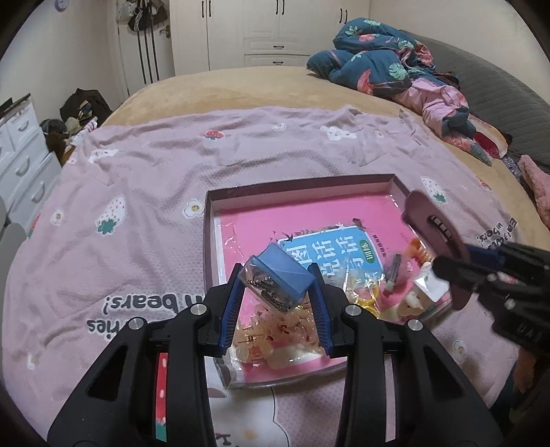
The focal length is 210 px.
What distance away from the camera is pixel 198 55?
1688mm

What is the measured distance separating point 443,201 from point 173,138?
57.8 centimetres

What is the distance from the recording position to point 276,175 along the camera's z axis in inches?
13.07

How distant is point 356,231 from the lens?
273 mm

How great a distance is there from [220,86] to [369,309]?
97.9cm

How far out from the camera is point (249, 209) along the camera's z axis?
29.1cm

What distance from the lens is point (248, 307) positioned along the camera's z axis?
20.5 cm

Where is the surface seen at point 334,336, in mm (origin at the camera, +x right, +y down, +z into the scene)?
(22, 43, 67)

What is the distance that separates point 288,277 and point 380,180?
0.963 ft

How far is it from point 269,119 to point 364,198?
29.9 cm

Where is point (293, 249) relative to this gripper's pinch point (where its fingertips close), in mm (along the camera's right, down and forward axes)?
(22, 1, 122)

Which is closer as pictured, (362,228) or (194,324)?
(194,324)

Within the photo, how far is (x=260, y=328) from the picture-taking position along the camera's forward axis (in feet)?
0.52

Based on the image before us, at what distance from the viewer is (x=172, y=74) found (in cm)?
211.6

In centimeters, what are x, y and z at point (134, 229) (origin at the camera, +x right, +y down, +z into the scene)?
(-19.1, 1.4, 24.3)

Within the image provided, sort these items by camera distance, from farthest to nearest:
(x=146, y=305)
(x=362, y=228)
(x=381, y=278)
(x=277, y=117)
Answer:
(x=277, y=117) → (x=362, y=228) → (x=381, y=278) → (x=146, y=305)

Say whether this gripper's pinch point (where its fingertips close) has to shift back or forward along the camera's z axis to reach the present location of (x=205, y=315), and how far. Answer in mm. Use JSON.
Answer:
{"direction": "back", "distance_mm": 57}

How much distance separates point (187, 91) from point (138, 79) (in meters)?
2.38

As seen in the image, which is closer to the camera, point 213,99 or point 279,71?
point 213,99

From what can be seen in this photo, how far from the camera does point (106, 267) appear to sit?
0.20 m

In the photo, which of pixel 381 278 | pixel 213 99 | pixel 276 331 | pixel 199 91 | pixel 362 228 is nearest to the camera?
pixel 276 331

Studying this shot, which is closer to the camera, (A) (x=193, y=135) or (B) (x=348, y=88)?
(A) (x=193, y=135)

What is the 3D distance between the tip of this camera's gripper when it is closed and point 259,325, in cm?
6.4

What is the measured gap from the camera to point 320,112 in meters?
0.51

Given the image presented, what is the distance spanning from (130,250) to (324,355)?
0.26 meters

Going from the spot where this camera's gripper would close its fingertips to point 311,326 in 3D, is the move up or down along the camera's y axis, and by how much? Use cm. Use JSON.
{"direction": "down", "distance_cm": 6.3}

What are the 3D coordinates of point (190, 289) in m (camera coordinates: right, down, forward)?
(-0.090, 0.075, 0.206)
